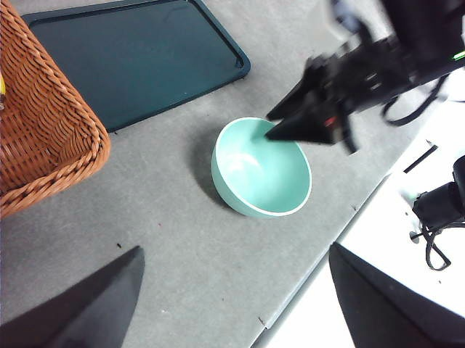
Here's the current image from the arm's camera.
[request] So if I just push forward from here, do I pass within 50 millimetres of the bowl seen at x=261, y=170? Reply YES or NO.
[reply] NO.
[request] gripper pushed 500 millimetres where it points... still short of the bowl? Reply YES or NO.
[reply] NO.
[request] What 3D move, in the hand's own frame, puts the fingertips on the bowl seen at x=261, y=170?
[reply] Right: 30 millimetres, down: 72 millimetres, forward: 290 millimetres.
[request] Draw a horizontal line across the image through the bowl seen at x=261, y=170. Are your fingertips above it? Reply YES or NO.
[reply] NO.
